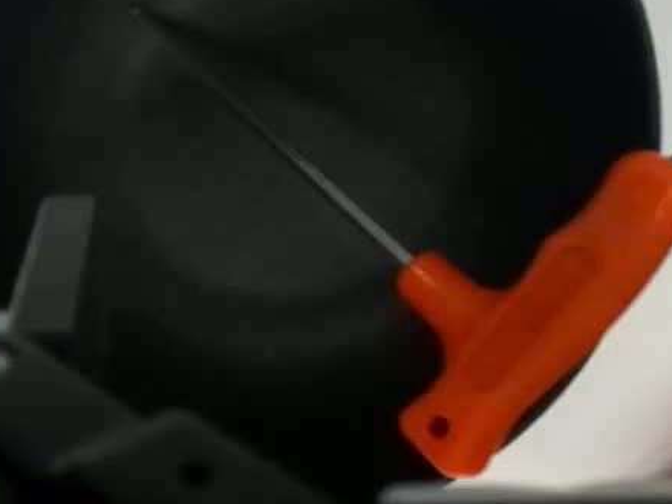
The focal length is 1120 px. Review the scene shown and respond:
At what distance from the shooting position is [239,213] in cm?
33.9

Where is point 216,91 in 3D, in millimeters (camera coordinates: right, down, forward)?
(-36, -49, 336)

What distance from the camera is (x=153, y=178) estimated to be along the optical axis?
34.2 centimetres

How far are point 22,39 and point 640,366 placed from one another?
211mm

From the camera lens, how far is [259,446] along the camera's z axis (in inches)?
12.64

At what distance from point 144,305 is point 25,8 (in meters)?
0.094

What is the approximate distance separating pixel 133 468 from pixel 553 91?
0.230 metres

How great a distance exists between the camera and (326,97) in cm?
33.2

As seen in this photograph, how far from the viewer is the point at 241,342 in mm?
338

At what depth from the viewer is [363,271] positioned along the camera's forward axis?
0.333m

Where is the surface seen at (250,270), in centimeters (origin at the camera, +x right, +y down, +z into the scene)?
(-2.6, 0.5, 33.9)

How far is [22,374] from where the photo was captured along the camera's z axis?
10.8cm

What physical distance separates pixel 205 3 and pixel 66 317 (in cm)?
22.7

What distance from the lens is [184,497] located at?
85mm

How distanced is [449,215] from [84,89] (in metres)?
0.115

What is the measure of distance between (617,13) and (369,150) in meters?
0.087

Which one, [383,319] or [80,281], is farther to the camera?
[383,319]

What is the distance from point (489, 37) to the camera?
0.310 m

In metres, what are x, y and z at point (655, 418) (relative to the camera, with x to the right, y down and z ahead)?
(0.098, 0.051, 0.359)
